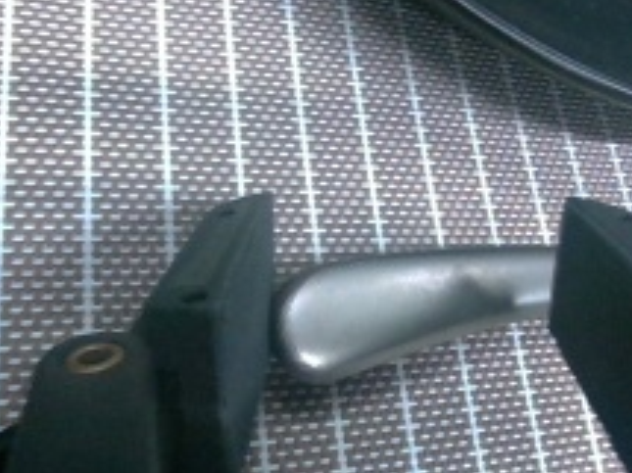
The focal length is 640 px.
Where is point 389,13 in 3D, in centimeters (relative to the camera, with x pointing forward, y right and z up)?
(14.0, 1.7, 5.0)

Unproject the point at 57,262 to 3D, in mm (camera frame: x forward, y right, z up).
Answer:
(102, -40, -4)

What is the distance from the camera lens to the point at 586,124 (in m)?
0.147

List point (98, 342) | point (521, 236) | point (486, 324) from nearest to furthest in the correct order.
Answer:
1. point (98, 342)
2. point (486, 324)
3. point (521, 236)

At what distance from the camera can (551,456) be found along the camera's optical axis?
4.56 inches

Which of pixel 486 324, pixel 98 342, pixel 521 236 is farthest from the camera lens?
pixel 521 236

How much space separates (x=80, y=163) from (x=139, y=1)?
0.035 metres

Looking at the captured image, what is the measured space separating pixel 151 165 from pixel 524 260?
6.5 cm

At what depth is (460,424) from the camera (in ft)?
0.370

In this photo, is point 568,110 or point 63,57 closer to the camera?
point 63,57

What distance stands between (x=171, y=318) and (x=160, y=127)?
5.6cm

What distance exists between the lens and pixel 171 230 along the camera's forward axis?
0.109 meters

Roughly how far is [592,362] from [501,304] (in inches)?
0.72

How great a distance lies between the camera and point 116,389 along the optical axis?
0.209ft

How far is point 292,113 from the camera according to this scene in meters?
0.124

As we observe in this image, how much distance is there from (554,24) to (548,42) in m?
0.021

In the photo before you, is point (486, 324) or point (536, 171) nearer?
point (486, 324)

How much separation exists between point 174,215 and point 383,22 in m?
0.065

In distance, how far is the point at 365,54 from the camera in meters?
0.134

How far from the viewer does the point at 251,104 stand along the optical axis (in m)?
0.121

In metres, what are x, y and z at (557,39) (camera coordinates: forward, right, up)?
(0.122, 0.048, 0.039)

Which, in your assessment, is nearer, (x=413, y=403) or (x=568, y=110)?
(x=413, y=403)

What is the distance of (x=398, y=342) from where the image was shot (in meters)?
0.092
